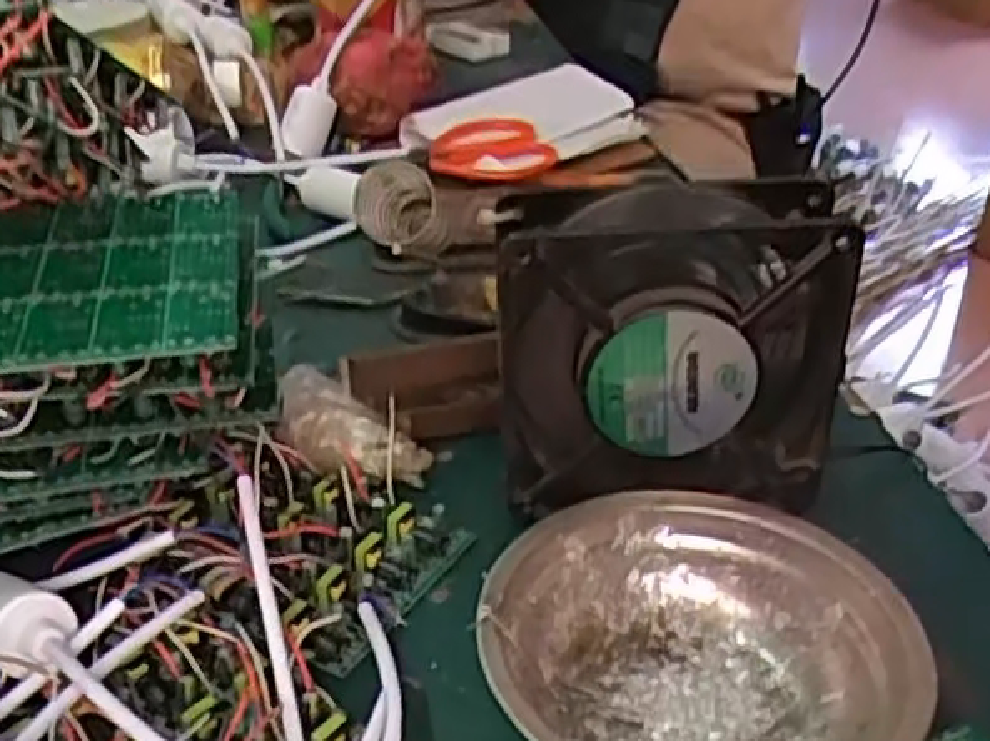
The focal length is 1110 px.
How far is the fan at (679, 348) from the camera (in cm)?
40.7
